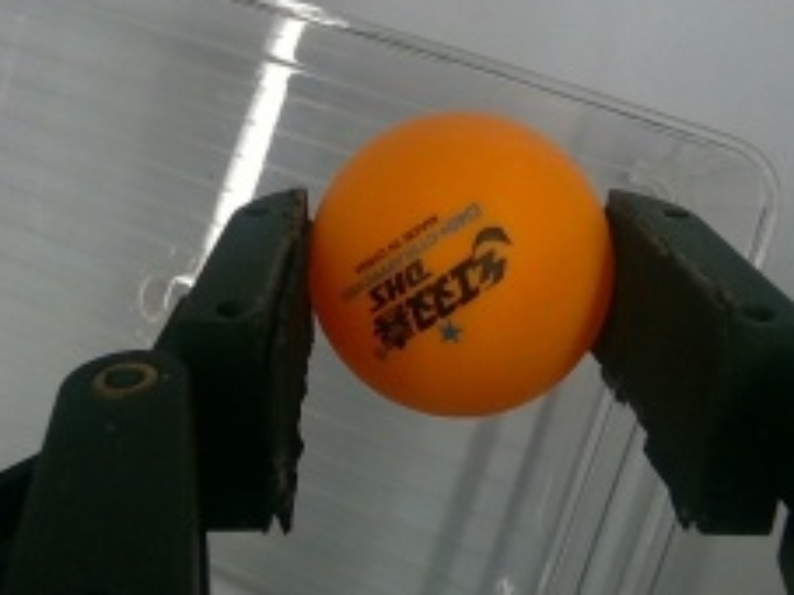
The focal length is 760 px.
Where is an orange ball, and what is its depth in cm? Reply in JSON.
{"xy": [459, 250], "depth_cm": 7.8}
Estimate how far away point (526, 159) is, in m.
0.085
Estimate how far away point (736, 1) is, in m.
0.204
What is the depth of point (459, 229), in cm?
7.8
